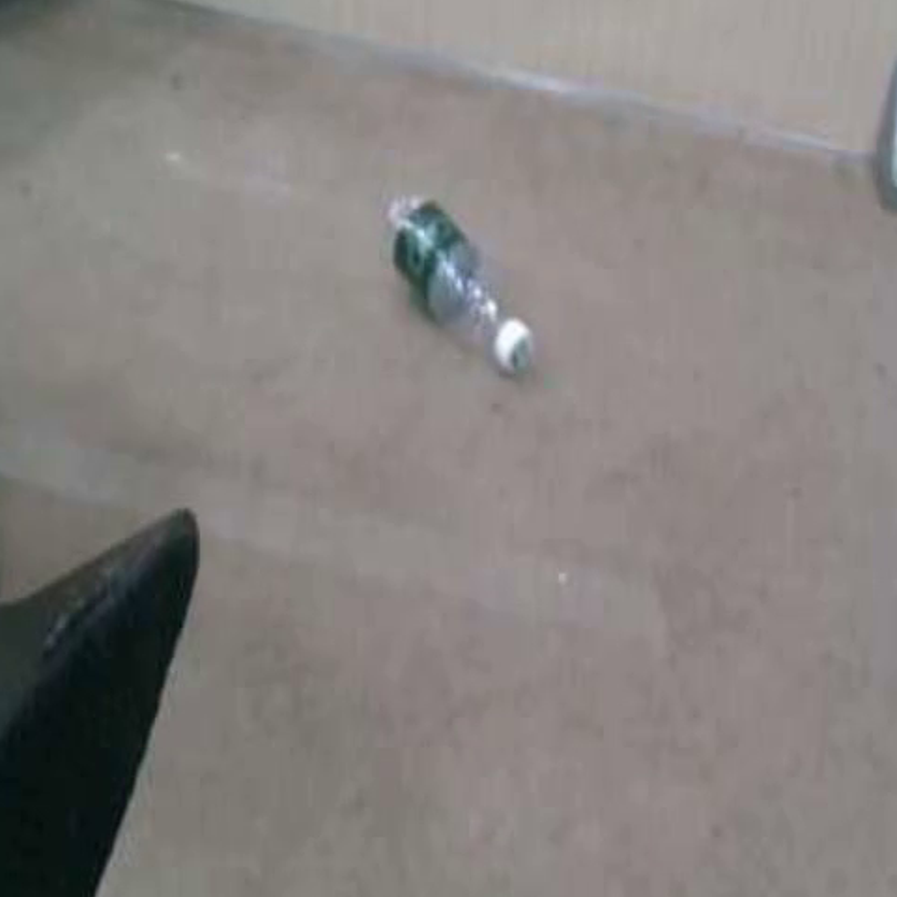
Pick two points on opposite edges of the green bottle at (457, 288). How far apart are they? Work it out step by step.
True size ≈ 5.8 cm
Edge pixels: (424, 311), (482, 271)
Size in pixels = √((482 − 424)² + (311 − 271)²) = 70 px
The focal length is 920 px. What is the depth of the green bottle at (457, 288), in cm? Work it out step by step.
Distance from the camera = focal length × true size / size in pixels = 920 × 5.8 / 70 = 76.2 cm
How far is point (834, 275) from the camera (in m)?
1.00
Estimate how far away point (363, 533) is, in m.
0.60
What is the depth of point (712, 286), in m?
0.93
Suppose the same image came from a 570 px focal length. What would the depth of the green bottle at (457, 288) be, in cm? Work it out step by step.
Distance from the camera = focal length × true size / size in pixels = 570 × 5.8 / 70 = 47.2 cm
